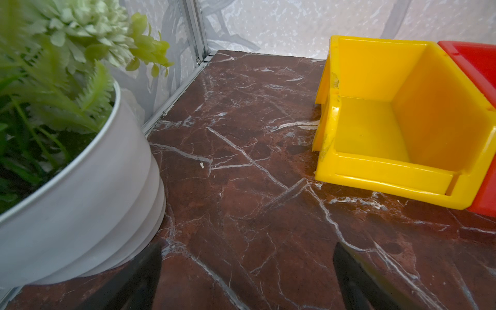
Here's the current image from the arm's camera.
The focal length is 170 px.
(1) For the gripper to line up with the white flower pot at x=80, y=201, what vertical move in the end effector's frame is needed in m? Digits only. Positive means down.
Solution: -0.032
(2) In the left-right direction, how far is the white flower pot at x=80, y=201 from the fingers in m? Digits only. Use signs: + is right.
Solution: -0.078
